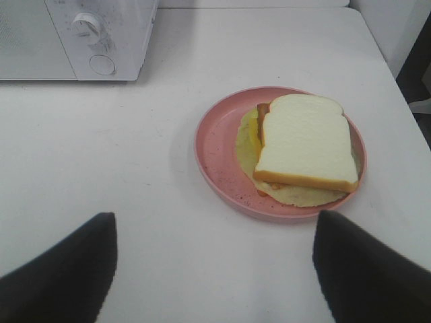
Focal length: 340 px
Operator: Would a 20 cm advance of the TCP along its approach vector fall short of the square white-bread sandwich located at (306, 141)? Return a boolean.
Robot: True
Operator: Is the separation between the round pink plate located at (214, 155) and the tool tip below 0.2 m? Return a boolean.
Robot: False
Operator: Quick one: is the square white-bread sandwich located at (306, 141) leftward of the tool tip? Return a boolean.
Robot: False
